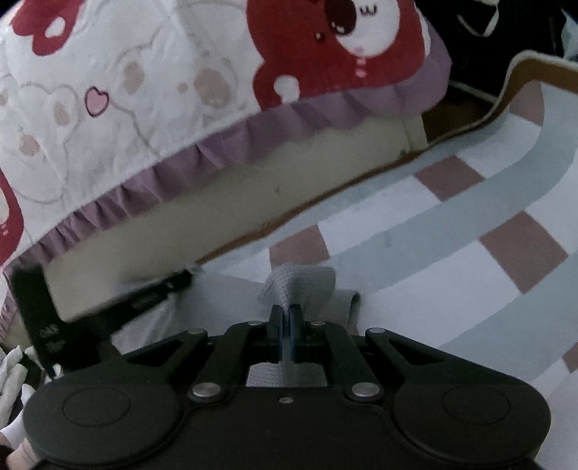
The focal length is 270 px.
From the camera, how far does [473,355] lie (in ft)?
0.485

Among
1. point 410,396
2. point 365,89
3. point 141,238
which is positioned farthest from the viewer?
point 141,238

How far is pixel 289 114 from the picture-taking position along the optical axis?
277 millimetres

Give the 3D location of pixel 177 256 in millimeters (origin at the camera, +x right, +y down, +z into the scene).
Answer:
(-166, 7, 402)

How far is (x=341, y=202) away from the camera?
0.339m

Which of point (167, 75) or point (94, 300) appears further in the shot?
point (94, 300)

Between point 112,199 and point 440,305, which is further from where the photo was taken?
point 112,199

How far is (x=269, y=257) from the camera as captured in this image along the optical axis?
1.099 feet

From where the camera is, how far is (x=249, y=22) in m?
0.204

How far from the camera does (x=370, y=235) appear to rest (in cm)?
27.6

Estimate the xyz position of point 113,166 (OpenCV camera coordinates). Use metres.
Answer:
(-0.217, -0.109, 0.284)

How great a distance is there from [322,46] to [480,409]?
0.317 m

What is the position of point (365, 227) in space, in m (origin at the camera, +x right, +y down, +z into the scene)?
(0.090, -0.027, 0.288)

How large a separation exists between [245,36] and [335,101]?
0.125 metres

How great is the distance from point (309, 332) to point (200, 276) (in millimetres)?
291

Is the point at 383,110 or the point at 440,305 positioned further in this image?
the point at 383,110

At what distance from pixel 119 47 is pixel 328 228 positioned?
1.067 ft

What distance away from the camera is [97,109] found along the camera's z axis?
0.752 feet

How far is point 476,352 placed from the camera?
0.148m

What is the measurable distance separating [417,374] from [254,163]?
0.309 m

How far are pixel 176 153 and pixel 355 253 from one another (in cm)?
23.0

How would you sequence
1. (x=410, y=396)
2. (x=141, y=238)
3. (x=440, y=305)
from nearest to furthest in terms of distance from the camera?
(x=410, y=396), (x=440, y=305), (x=141, y=238)

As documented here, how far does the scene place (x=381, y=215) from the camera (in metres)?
0.288
